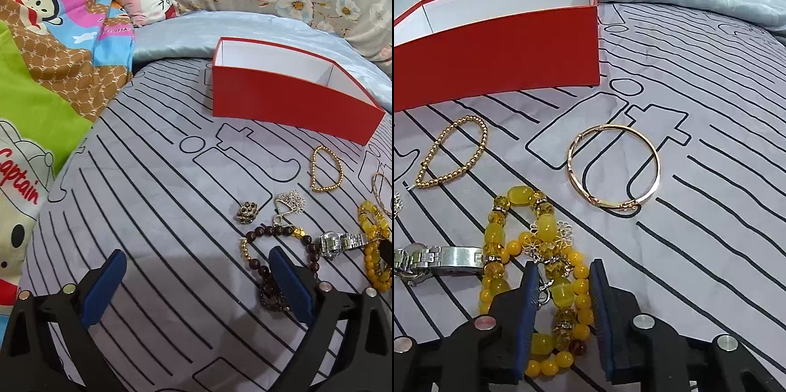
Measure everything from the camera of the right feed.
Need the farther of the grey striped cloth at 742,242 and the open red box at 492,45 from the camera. the open red box
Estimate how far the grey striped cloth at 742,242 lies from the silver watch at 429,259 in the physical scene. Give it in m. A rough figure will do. 0.16 m
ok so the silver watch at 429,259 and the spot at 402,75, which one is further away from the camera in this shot the spot at 402,75
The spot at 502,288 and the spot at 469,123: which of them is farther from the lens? the spot at 469,123
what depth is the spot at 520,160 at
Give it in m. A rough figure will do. 0.16 m
